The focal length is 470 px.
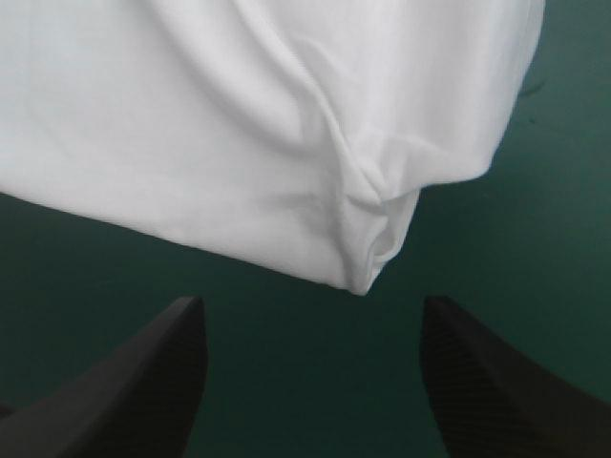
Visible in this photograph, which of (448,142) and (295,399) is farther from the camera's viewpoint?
(295,399)

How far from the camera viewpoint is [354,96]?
15.0 centimetres

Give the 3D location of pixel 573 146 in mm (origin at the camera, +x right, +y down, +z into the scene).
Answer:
(86, -19, 152)

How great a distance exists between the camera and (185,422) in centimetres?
10.6

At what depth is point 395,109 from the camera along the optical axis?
14.8cm

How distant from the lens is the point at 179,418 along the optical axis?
10.2 cm

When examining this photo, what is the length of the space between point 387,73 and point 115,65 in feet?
0.33

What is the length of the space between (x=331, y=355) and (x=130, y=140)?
0.12m

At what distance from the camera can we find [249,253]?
0.18m

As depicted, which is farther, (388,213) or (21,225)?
(21,225)

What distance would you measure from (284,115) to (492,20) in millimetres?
69

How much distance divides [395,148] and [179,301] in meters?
0.08

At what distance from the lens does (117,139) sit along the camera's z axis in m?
0.19

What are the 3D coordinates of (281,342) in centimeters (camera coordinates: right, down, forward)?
(-1.0, 5.7, 19.7)

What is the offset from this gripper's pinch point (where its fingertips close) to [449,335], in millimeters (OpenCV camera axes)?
(29, -5, -22)

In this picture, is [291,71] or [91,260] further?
[91,260]

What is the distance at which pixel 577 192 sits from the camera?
0.15 m

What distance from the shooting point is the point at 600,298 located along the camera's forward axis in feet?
0.54

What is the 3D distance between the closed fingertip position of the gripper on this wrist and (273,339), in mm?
80

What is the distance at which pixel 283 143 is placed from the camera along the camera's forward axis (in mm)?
167

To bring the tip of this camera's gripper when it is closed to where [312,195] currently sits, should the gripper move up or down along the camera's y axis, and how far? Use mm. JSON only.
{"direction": "up", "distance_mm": 36}

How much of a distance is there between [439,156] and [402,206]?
0.03m

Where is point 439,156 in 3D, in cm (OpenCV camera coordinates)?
(3.9, -1.5, 13.7)

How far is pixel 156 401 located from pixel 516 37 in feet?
0.43

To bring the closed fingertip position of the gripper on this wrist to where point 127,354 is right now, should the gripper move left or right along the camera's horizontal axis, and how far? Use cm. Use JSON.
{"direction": "left", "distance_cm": 3.5}
